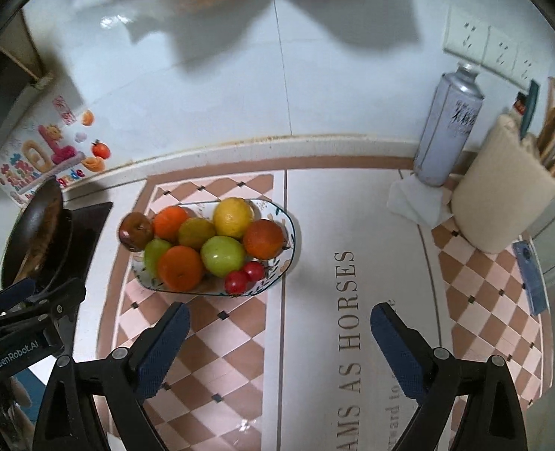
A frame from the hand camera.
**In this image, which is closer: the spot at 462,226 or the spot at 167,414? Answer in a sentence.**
Between the spot at 167,414 and the spot at 462,226, the nearer to the camera turns out to be the spot at 167,414.

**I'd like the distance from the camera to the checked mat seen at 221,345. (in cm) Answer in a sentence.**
The depth at the checked mat seen at 221,345 is 27.8 cm.

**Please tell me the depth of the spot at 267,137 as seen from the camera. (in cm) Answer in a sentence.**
The camera is separated from the spot at 267,137 by 42.9 cm.

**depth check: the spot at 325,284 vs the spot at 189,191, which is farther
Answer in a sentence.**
Checking the spot at 325,284 against the spot at 189,191, the farther from the camera turns out to be the spot at 189,191.

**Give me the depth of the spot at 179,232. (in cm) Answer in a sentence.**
The spot at 179,232 lies at roughly 31.4 cm from the camera.

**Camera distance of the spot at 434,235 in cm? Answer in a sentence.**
From where the picture was taken, the spot at 434,235 is about 32.3 cm away.

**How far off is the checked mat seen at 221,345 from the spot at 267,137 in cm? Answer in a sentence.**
In the real scene, the spot at 267,137 and the checked mat seen at 221,345 are separated by 37.1 cm, point to point.

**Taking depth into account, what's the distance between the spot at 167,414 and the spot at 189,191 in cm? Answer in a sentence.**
As the crow flies, the spot at 167,414 to the spot at 189,191 is 40.6 cm.

